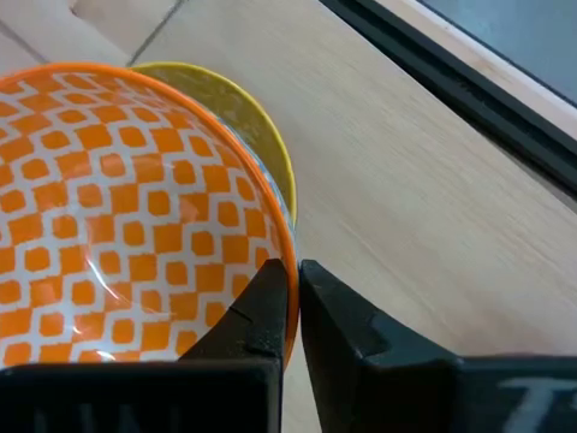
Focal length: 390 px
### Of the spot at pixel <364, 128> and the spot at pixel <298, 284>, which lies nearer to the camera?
The spot at pixel <298, 284>.

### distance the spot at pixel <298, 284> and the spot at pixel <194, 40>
About 7.2 in.

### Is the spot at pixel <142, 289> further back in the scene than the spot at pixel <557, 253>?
No.

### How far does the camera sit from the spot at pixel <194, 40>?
About 8.8 in.

